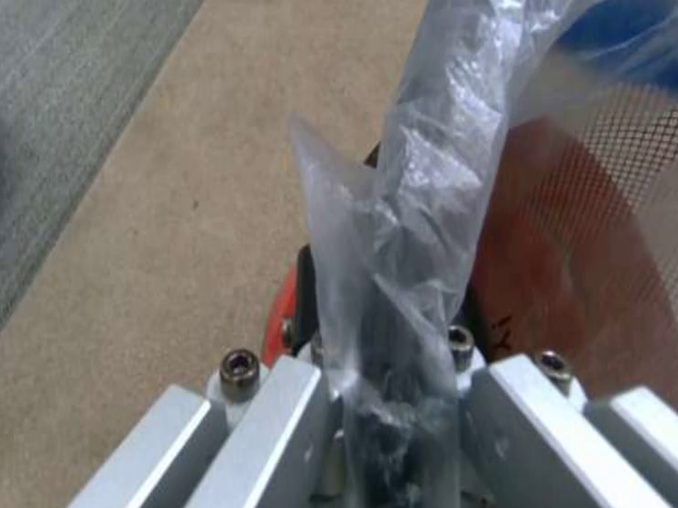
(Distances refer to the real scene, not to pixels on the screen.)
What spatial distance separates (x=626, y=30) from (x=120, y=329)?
49.2 centimetres

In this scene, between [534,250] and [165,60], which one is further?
[165,60]

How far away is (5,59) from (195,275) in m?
0.55

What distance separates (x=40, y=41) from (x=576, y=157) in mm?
890

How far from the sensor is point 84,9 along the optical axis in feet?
2.68

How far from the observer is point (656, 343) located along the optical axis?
207mm

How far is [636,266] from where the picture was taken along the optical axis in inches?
8.14

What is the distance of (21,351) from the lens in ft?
1.57

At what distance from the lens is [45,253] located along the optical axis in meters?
0.54

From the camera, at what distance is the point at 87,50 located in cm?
75.0

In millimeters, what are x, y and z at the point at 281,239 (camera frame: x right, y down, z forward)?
(-69, -14, 542)

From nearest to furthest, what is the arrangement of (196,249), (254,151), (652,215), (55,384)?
(652,215) → (55,384) → (196,249) → (254,151)

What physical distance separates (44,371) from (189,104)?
345mm

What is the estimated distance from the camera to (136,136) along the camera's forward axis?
639 millimetres

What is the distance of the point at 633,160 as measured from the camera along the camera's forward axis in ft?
0.63

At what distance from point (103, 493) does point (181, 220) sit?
0.53m

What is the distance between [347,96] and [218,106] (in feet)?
0.64

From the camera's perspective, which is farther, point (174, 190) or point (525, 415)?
point (174, 190)

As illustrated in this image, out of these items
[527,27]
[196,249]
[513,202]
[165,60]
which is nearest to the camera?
[527,27]

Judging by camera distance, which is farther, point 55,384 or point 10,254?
point 10,254

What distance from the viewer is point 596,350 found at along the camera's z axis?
0.22 metres

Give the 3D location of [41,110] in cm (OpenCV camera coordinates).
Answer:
(-46.8, -17.0, 67.7)

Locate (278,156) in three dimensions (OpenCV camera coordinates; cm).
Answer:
(-8.3, -10.1, 61.0)
